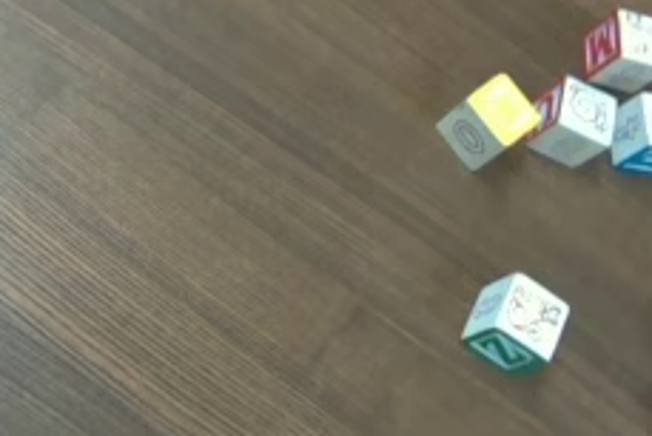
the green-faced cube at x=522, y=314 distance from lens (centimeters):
40.5
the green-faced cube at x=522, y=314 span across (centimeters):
3.9
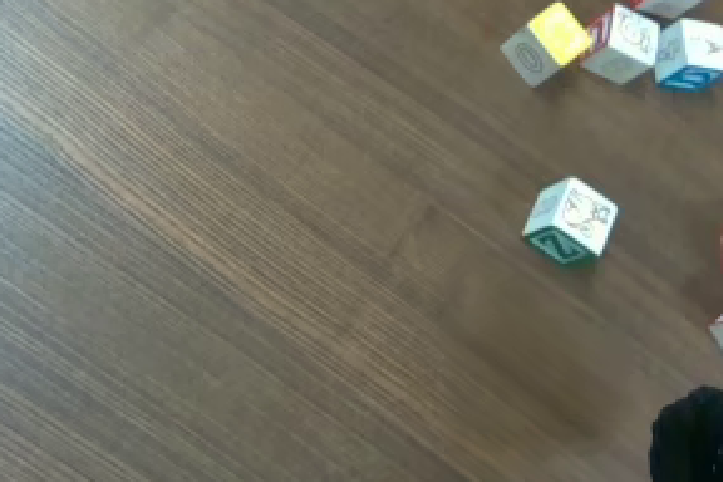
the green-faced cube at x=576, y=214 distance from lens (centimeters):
40.5
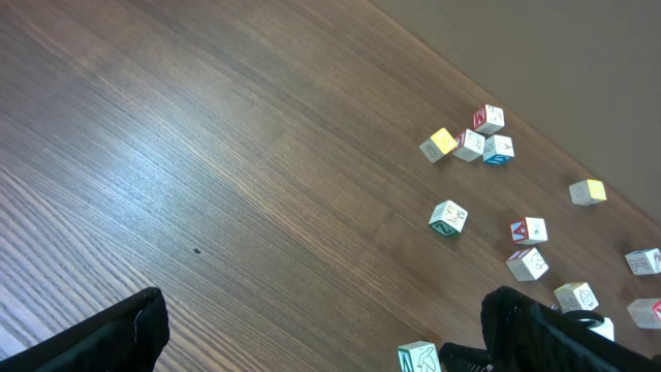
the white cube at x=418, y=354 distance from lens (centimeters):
33.7
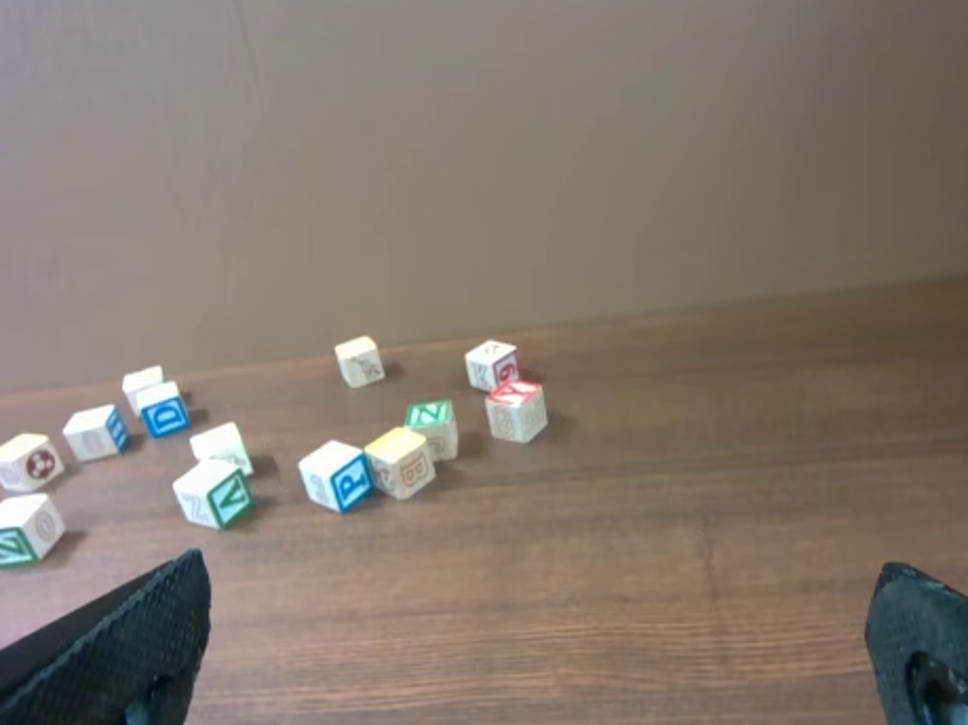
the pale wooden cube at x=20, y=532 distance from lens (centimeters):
41.2
